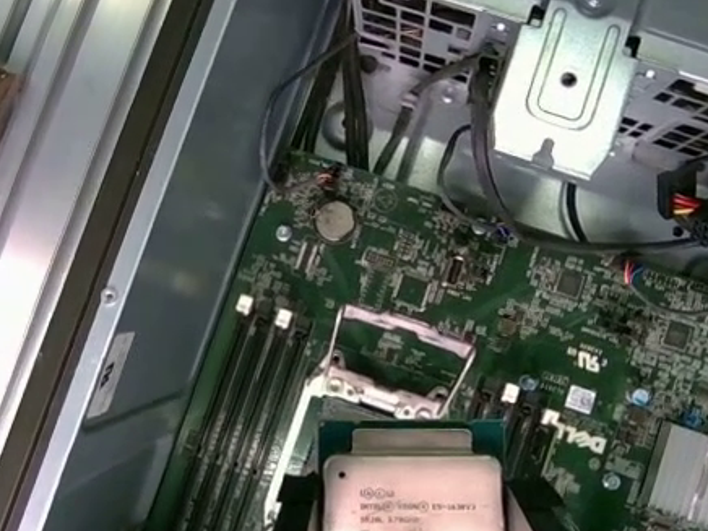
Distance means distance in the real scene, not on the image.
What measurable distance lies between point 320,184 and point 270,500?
0.16 m

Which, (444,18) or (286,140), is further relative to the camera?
(286,140)

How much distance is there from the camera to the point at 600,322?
322 millimetres

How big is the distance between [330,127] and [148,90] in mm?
173

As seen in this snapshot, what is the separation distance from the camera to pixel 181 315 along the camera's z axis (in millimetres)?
277

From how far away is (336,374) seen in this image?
0.32 m

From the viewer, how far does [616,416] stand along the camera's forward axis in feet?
1.04

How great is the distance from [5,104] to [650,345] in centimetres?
37.3

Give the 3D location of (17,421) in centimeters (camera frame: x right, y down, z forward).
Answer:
(-9.5, 4.4, 18.3)

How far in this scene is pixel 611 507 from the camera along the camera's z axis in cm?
31.6

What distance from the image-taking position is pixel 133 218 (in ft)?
0.61

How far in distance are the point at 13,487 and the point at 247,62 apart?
160mm

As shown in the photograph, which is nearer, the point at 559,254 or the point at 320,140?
the point at 559,254

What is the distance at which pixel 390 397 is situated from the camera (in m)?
0.32

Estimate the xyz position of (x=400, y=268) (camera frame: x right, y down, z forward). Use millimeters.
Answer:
(24, 1, 329)

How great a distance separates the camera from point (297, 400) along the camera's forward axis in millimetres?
327

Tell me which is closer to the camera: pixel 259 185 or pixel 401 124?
pixel 259 185

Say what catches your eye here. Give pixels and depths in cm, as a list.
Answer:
- metal drive cage (572, 57): 24.8 cm
